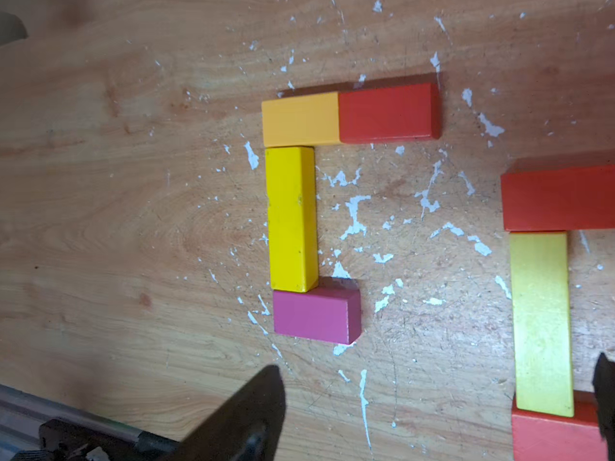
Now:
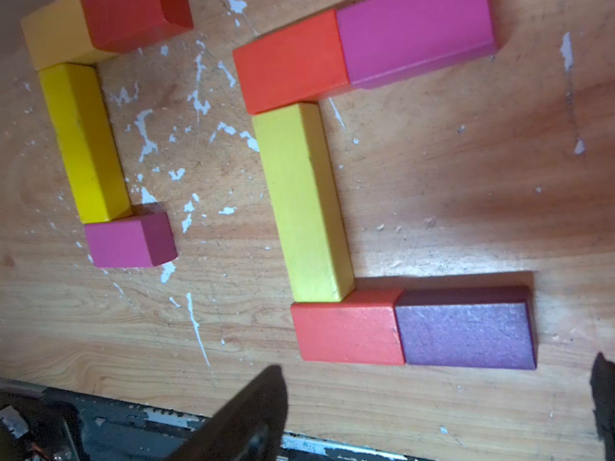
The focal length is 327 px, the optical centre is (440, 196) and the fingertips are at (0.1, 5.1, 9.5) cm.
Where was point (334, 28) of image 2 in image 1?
out of view
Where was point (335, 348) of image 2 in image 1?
out of view
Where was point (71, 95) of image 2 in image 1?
[299, 174]
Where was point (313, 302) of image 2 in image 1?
[541, 412]
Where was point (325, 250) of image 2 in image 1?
[565, 364]
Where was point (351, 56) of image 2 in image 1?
out of view
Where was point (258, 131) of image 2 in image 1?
[512, 246]
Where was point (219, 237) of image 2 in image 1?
[417, 324]
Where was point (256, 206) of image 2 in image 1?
[470, 304]
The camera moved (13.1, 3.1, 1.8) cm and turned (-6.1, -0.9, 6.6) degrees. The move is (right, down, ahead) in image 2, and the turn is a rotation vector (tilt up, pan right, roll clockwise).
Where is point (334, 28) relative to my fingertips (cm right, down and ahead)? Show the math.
Same point in image 1: out of view, so can't triangulate
Estimated depth ≈ 13.4 cm
Right of the camera ≈ -4.3 cm
Down from the camera ≈ -6.4 cm
Offset = (right, down, depth) - fingertips = (-4.3, -6.4, 13.4) - (0.1, 5.1, 9.5) = (-4.4, -11.5, 3.9) cm
Would the fingertips close on that exact spot? no
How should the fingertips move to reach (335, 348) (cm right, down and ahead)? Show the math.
Same point in image 1: out of view, so can't triangulate
Estimated depth ≈ 16.5 cm
Right of the camera ≈ -5.3 cm
Down from the camera ≈ 7.2 cm
Offset = (right, down, depth) - fingertips = (-5.3, 7.2, 16.5) - (0.1, 5.1, 9.5) = (-5.4, 2.1, 7.0) cm
Would the fingertips close on that exact spot? no
